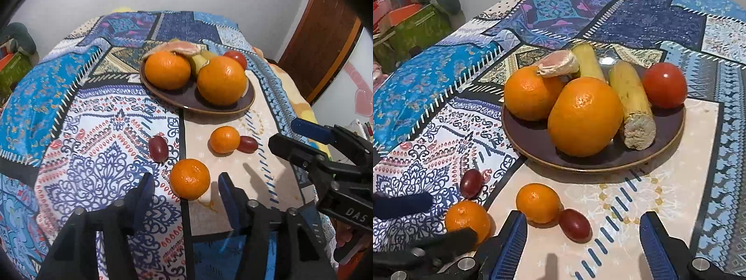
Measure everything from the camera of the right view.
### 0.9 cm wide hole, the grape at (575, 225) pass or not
no

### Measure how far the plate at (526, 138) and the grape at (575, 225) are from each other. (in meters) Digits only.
0.10

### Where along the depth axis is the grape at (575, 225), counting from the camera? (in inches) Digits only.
7

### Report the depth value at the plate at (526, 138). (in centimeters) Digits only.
23

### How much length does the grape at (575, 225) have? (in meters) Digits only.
0.03

